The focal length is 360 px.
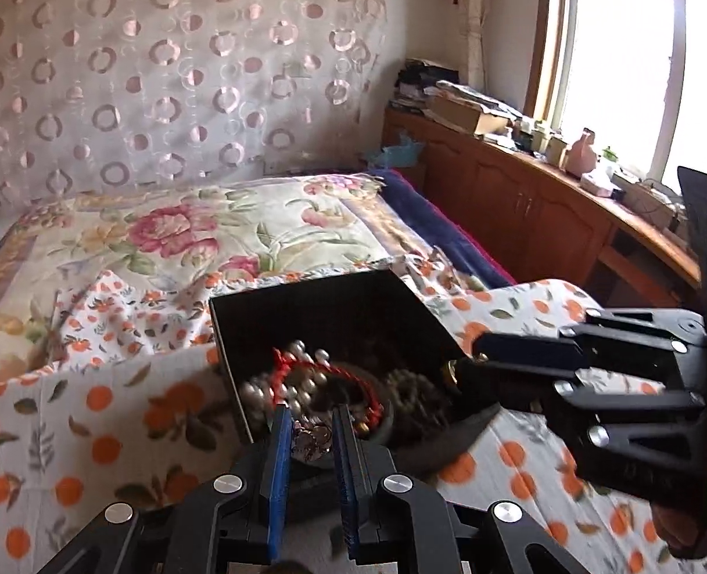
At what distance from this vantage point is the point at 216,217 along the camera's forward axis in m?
0.979

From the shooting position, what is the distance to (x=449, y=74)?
1.806 metres

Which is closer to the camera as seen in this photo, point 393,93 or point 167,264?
point 167,264

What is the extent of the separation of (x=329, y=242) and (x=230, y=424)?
77.3 cm

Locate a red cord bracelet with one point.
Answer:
(313,367)

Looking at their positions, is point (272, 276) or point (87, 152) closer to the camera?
point (272, 276)

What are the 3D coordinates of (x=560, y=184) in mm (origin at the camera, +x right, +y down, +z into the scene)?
(817, -419, 1199)

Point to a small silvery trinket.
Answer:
(312, 437)

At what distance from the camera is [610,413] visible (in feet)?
0.310

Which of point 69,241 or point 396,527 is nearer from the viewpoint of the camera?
point 396,527

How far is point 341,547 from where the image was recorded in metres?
0.146

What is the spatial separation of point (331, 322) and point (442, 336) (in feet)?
0.250

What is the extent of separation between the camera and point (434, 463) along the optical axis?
0.577 feet

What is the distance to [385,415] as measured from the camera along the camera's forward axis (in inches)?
7.30

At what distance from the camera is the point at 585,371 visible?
28.1 cm

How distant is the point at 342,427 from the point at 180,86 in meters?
1.930

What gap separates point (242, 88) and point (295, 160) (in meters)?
0.539

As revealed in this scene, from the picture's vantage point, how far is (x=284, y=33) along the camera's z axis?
152.8 centimetres

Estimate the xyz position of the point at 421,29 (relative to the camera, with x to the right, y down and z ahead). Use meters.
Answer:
(0.474, -1.634, 1.800)
